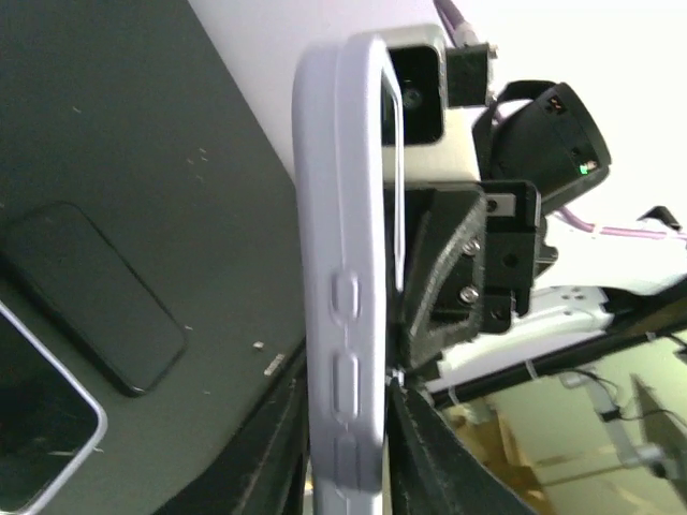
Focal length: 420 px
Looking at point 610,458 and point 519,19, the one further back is point 610,458.
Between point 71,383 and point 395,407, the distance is 10 inches.
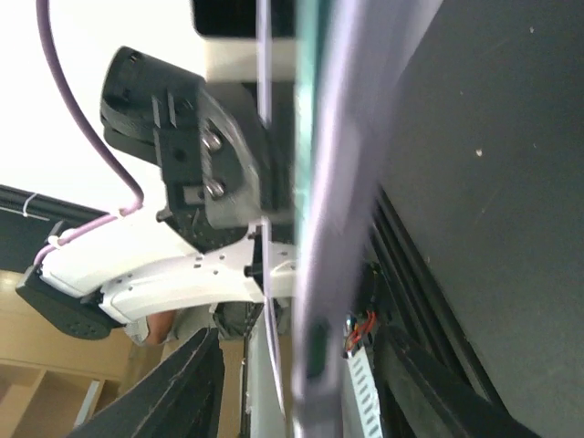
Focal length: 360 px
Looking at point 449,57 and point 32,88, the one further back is point 32,88.
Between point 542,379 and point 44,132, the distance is 28 inches.
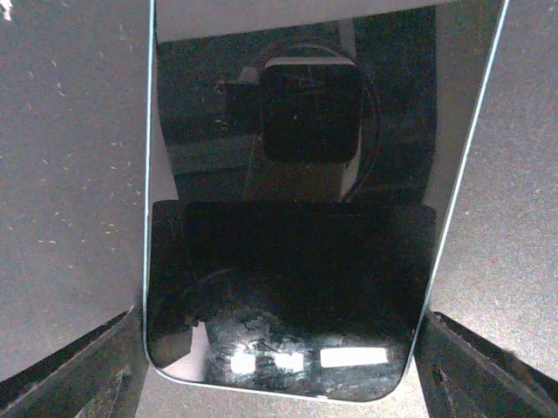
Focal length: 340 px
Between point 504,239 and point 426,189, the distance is 1 inch.
